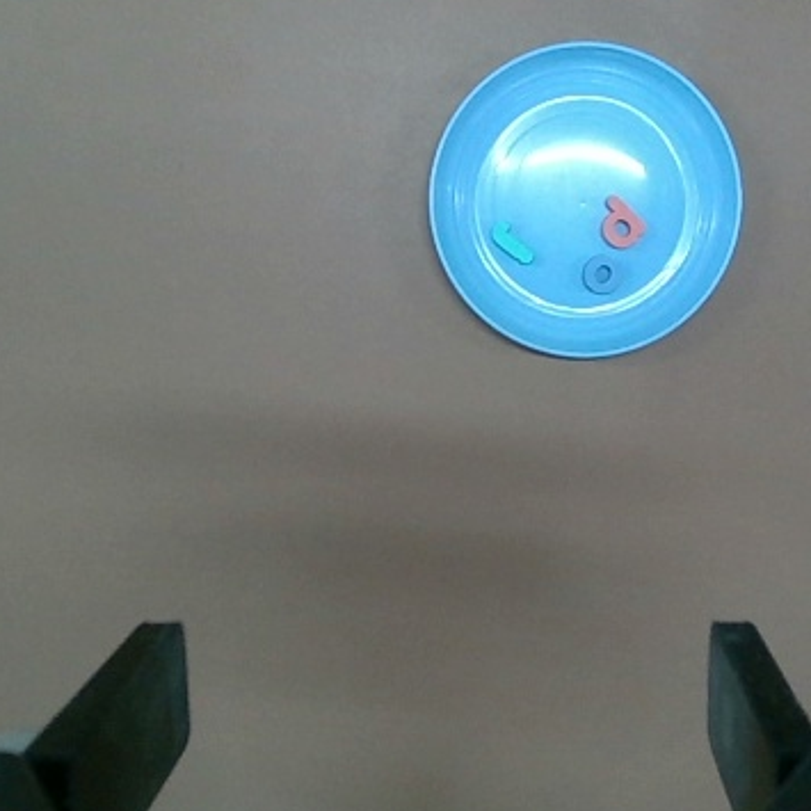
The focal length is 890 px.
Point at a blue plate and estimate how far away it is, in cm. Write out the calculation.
Pixel: (569, 167)
Edges: (585, 42), (585, 359)
Apparent span = 359 - 42 = 317 px
Physical span ≈ 20.0 cm
Distance from the camera = focal length × physical span / apparent span = 890 × 20.0 / 317 = 56.2 cm
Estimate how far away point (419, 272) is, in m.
0.578
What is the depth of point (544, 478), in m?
0.595
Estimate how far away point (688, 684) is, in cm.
61.2
